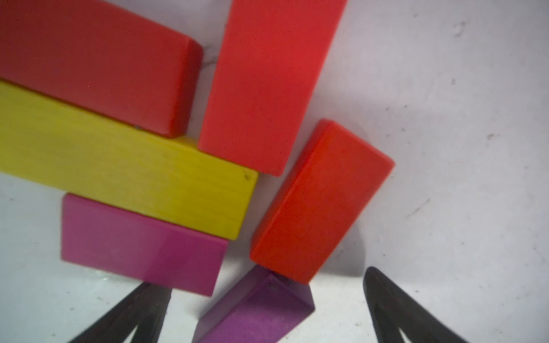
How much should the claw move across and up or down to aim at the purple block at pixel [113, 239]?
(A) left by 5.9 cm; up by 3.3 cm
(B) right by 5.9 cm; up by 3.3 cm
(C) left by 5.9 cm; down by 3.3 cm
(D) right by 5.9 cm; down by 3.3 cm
(A) left by 5.9 cm; up by 3.3 cm
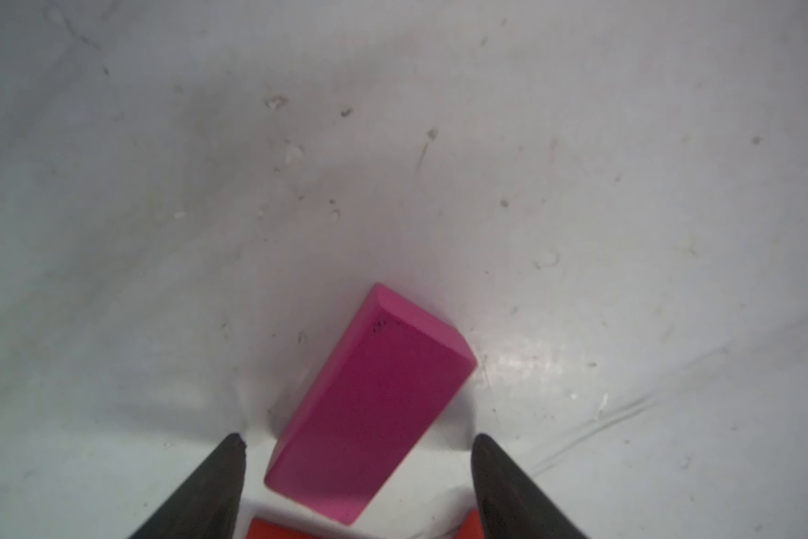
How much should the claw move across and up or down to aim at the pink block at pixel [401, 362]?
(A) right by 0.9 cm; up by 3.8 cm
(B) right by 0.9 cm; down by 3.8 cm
(A) right by 0.9 cm; up by 3.8 cm
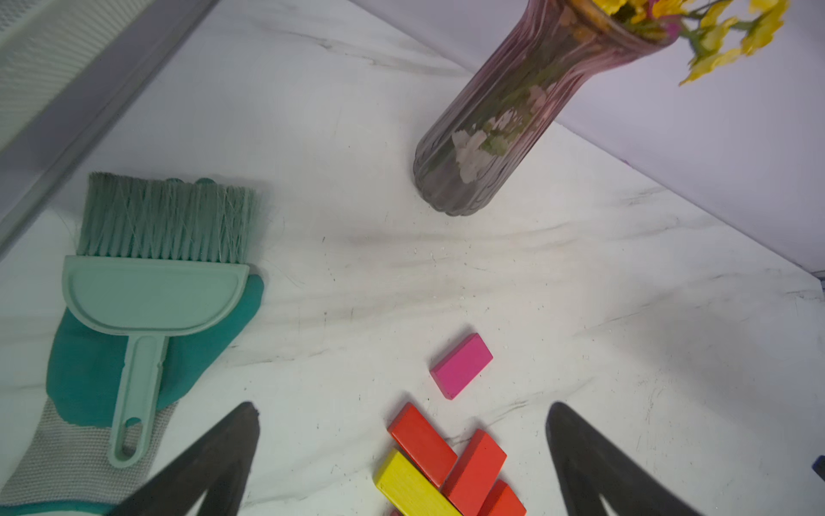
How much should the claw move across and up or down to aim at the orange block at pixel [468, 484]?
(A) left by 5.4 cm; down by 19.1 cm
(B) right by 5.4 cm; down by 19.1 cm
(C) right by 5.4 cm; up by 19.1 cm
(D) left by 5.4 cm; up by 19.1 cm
(B) right by 5.4 cm; down by 19.1 cm
